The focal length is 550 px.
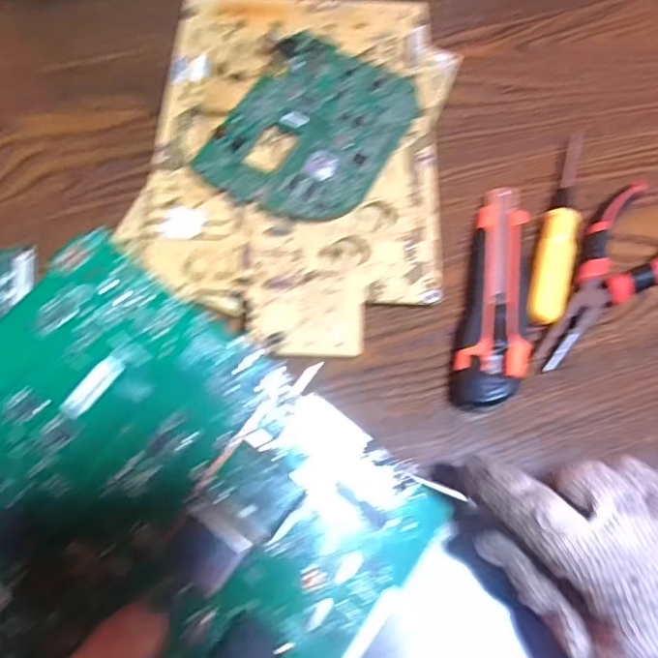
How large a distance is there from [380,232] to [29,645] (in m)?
0.285

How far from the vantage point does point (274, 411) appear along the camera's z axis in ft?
0.745

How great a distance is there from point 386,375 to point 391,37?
0.911 feet

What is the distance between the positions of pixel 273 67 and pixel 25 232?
0.211 m

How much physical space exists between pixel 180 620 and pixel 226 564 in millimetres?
25

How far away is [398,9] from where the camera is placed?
45.4 centimetres

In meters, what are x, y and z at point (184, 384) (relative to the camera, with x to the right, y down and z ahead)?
(-0.059, 0.023, 0.224)

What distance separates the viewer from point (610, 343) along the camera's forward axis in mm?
352

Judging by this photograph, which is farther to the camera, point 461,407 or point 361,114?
point 361,114

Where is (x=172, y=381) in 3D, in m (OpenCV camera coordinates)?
(-0.063, 0.021, 0.224)

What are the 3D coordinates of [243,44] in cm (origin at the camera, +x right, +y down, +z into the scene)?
(-6.6, -22.1, 42.7)

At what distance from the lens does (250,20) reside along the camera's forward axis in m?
0.437

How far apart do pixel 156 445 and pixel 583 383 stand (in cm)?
25.7

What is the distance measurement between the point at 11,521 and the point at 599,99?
1.580ft

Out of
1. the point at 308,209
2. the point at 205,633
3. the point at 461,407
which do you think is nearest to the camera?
the point at 205,633

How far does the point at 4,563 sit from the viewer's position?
0.652 ft

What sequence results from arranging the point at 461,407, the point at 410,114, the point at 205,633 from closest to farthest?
the point at 205,633
the point at 461,407
the point at 410,114

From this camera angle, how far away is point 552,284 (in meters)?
0.352

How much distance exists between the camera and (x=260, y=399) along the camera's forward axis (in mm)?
228

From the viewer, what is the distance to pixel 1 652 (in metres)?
0.192

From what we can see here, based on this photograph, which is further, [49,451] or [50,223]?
[50,223]

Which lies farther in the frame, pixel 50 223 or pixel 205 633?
pixel 50 223

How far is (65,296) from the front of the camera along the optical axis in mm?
223
